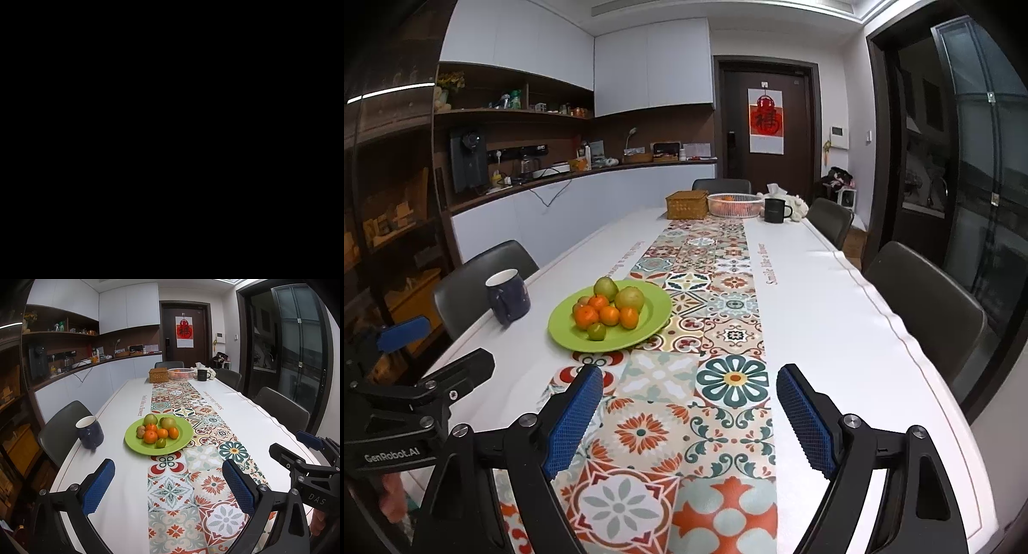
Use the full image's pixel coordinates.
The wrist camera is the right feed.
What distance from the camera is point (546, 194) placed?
49.90 inches

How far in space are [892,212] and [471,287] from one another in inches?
93.90

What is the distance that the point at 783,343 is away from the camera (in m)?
0.375

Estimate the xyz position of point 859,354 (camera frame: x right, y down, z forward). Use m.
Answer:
(0.261, 0.093, 0.336)

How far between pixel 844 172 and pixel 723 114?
122.3cm

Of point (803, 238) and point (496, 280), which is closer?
point (496, 280)

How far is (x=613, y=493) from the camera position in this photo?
0.188m

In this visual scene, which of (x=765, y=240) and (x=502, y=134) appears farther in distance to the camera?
(x=502, y=134)

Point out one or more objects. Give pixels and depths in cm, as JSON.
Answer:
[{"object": "plate", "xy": [656, 315], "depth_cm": 43.2}]

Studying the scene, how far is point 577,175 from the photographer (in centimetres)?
153.4

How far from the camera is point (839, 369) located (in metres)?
0.317

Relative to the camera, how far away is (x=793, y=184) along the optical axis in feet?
7.602

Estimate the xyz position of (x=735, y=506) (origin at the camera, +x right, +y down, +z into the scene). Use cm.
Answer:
(4.1, 19.0, 17.5)

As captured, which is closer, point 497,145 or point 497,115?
point 497,115

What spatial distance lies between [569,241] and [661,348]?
4.766ft

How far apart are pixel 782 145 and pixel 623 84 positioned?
1566 mm

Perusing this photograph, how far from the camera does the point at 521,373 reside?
1.064 ft

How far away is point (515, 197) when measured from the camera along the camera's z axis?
40.96 inches
